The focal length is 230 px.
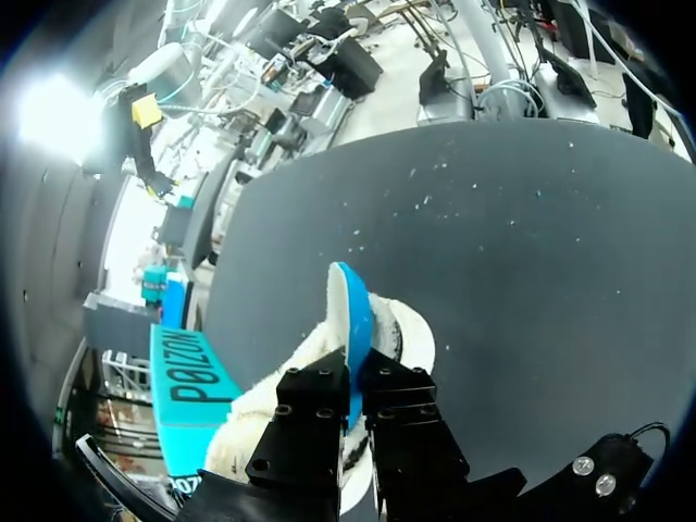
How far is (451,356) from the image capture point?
0.141 meters

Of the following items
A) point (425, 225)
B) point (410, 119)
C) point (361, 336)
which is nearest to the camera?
point (361, 336)

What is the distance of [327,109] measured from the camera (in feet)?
5.105

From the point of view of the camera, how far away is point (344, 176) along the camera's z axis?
269 millimetres

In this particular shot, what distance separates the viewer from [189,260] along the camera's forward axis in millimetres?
973

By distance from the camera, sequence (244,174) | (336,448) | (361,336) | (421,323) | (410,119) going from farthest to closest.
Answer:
(410,119)
(244,174)
(421,323)
(361,336)
(336,448)

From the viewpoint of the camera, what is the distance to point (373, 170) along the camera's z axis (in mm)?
238

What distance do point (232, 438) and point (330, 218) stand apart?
0.783 feet

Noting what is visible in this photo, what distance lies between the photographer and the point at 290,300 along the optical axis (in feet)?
0.891

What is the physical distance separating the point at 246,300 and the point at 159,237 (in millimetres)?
1901

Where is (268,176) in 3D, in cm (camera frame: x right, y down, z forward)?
(-19.1, -20.0, 45.4)

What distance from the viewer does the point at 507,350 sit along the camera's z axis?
0.385 ft

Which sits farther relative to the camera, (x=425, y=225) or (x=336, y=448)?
(x=425, y=225)

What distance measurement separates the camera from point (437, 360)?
0.147 meters

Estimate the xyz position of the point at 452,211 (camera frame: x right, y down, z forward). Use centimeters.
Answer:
(7.8, -4.4, 16.8)

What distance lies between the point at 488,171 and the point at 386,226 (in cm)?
10.5

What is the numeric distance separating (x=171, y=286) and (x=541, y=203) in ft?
4.897

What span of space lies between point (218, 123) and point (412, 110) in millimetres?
3096

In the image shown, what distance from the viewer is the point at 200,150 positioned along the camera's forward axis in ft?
9.461

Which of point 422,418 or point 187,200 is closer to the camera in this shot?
point 422,418

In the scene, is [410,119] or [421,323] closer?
[421,323]

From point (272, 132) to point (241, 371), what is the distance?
2258 millimetres

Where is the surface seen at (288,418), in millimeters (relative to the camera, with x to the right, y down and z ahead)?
(-23, 52, 65)
